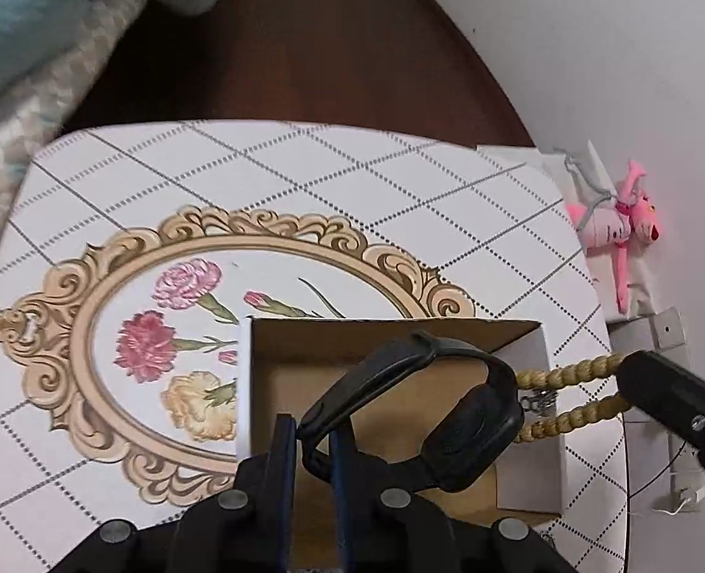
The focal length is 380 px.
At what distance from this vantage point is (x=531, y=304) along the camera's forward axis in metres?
0.315

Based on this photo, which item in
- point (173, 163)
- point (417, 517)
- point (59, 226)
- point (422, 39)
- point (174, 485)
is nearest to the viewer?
point (417, 517)

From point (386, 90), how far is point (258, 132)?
3.231 ft

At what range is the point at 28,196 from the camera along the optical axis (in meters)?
0.245

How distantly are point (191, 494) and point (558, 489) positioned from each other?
221 millimetres

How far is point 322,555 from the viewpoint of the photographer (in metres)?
0.154

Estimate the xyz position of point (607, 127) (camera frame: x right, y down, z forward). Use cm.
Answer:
(65.5, -41.5, 75.4)

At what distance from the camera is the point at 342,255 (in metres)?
0.288

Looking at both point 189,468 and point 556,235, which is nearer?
point 189,468

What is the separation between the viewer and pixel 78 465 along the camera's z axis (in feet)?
0.583

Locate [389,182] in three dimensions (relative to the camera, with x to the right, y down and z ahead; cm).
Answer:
(3.4, -9.3, 33.2)

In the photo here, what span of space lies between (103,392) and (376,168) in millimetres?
285

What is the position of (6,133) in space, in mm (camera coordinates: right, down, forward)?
(-351, -176, 253)

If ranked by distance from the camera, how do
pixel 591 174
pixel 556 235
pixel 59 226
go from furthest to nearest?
1. pixel 591 174
2. pixel 556 235
3. pixel 59 226

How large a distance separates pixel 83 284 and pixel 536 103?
1263 mm

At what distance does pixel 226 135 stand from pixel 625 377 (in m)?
0.339

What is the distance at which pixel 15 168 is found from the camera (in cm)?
25.9

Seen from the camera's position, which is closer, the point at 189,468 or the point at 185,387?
the point at 189,468

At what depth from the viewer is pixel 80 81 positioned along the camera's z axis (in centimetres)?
35.7

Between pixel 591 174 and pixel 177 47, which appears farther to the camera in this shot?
pixel 177 47

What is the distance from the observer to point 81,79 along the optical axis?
0.360 meters

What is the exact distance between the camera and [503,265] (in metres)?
0.325

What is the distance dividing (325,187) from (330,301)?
10.3 cm
